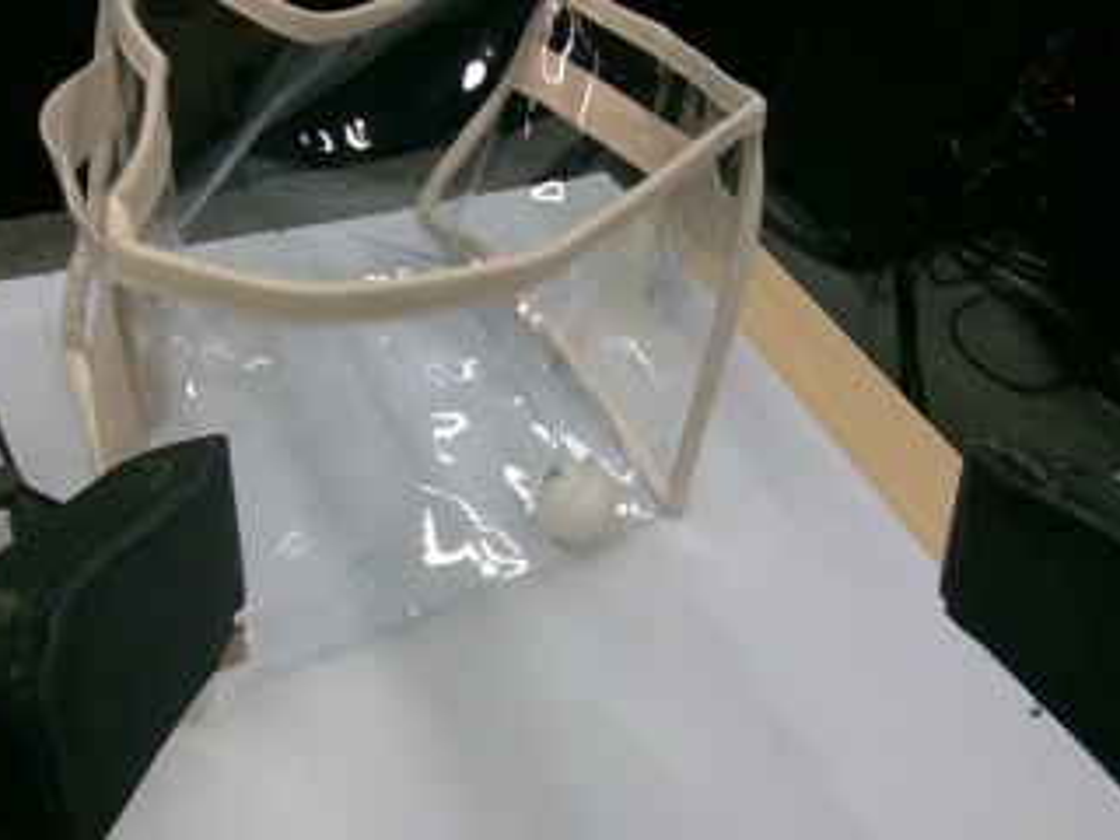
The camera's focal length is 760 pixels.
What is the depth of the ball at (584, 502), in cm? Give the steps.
True size ≈ 3.9 cm
Edges: (537, 502), (621, 502)
Size in the image = 621 − 537 = 84 px
Depth = focal length × true size ÷ size in the image = 760 × 3.9 ÷ 84 = 35.3 cm
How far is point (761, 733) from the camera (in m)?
0.33
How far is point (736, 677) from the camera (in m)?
0.34
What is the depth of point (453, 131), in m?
0.41
